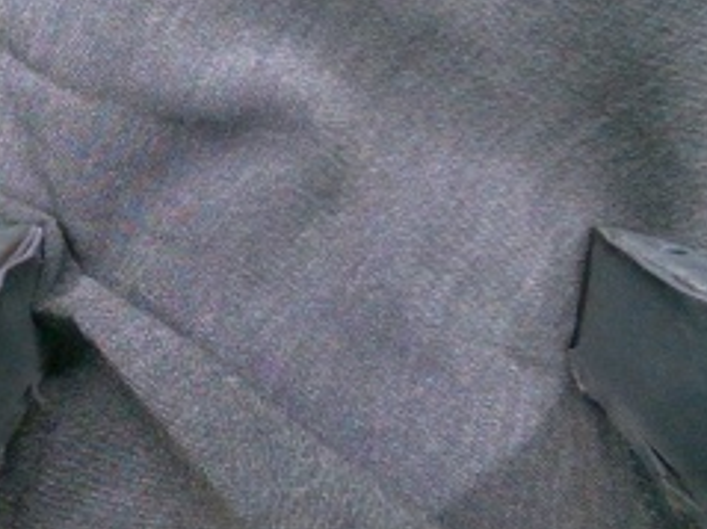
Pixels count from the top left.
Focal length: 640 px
### What distance separates the cloth at pixel column 300, row 172 from the camera?
10.4 centimeters

### How far away from the viewer does point column 599, row 347 sit?
10.0 centimeters

### how far the cloth at pixel column 300, row 172 from point column 34, row 28
5.7 centimeters

### Range to point column 563, row 332?
10.6 centimeters

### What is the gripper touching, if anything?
Apparently grey fabric

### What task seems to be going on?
Handling or folding fabric

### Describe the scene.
A close-up view shows grey woven fabric filling most of the frame, with soft wrinkles and a folded strip running diagonally across the lower left. Dark gripper fingers with worn-looking edges show at the left and right sides. The image is somewhat blurry and grainy.

